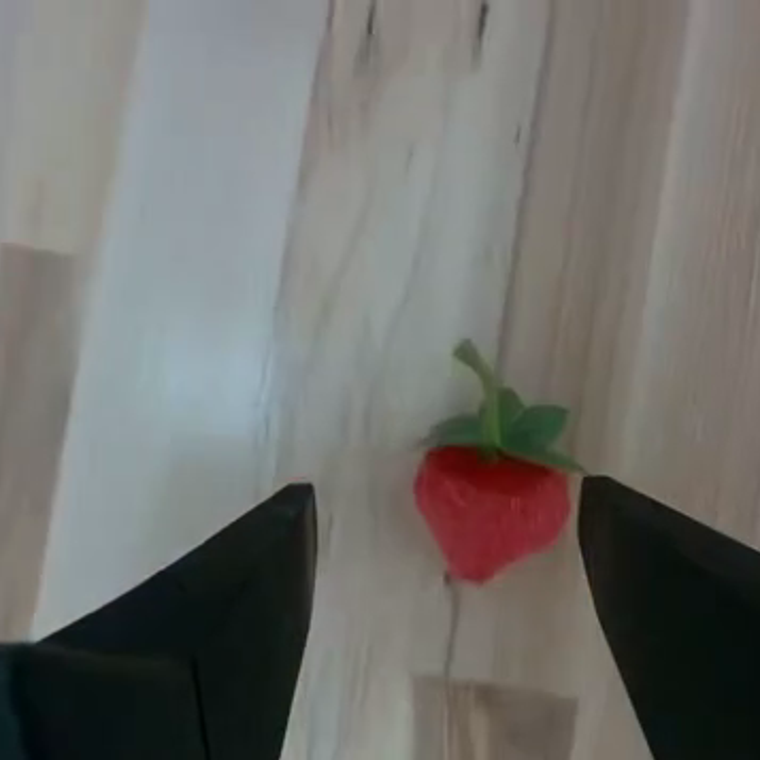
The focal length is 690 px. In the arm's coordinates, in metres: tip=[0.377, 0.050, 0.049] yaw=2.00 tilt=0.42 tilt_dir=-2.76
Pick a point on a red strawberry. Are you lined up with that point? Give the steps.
Red strawberry: pixel (490, 488)
Spot straight below the gripper: (427, 493)
Gap right in the picture ≈ 0.012 m
Gap up in the picture ≈ 0.001 m
Picture right, in the arm's axes = (cos(yaw), sin(yaw)) = (cos(2.00), sin(2.00)) = (-0.416, 0.909)
Picture up, in the arm's axes = (-sin(yaw), cos(yaw)) = (-0.909, -0.416)
Move = gap right × picture right + gap up × picture up = 0.012 × (-0.416, 0.909) + 0.001 × (-0.909, -0.416) = (-0.006, 0.010) m
Target = tip + move = (0.377, 0.050) + (-0.006, 0.010) = (0.371, 0.060) m
Length of the move = √((-0.006)² + 0.010²) = 0.012 m
Lined up (within 0.02 m)? 0.012 < 0.02, so yes
